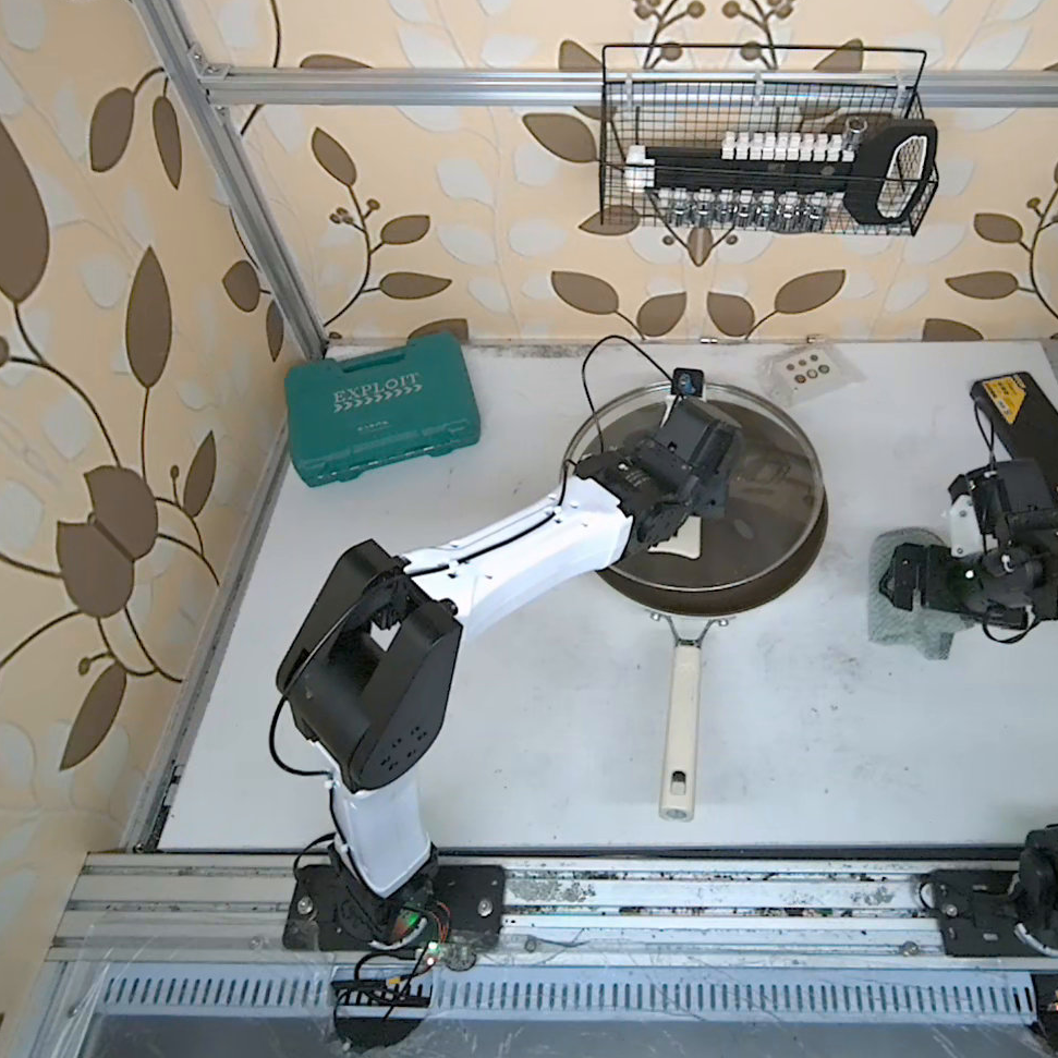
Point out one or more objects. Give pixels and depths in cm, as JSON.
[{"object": "black socket set holder", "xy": [883, 170], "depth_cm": 85.1}, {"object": "green plastic tool case", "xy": [360, 410], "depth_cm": 108.5}]
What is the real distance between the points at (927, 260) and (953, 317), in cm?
13.5
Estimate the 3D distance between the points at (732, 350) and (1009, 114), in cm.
47.7
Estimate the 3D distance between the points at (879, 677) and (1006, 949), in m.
0.268
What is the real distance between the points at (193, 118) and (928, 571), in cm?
96.9
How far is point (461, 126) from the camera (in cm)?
98.7
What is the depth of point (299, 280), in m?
1.171
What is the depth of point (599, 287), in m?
1.183
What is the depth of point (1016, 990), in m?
0.717
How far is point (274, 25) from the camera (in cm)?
90.3
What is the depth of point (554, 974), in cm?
72.3
